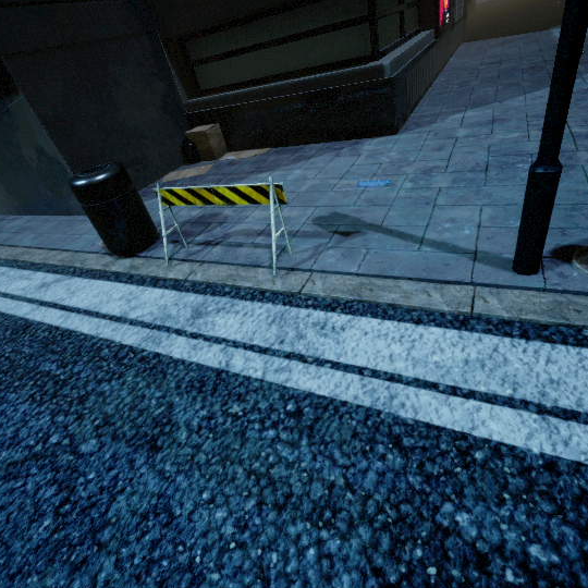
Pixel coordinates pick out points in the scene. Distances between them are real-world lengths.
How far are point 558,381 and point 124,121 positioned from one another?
6627 millimetres

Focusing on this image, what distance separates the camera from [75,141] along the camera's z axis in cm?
512

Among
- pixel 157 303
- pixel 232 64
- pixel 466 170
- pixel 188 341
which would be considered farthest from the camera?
pixel 232 64

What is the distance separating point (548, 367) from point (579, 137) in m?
3.51

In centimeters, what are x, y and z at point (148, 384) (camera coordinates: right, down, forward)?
(-99, 62, 241)

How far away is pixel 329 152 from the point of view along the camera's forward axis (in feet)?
17.9

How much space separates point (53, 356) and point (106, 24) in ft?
17.4

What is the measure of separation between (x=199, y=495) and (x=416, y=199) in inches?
125

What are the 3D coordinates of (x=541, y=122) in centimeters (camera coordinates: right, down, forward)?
(326, -226, 447)

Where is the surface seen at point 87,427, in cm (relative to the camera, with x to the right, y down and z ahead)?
(-130, 84, 224)

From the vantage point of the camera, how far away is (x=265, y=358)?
2.35 m

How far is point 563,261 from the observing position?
7.73 feet

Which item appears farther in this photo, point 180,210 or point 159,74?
point 159,74

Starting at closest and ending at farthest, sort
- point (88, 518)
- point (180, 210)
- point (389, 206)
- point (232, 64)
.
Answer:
1. point (88, 518)
2. point (389, 206)
3. point (180, 210)
4. point (232, 64)

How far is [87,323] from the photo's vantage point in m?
3.19

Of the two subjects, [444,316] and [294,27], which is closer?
[444,316]

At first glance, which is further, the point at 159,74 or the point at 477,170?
the point at 159,74

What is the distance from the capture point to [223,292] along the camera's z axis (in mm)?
3146

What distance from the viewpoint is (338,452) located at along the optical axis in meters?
1.74

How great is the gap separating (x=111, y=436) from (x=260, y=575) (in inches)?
48.5

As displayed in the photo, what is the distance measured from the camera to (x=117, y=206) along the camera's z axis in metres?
3.70

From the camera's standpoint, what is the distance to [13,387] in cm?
272

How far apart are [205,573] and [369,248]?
2425 millimetres
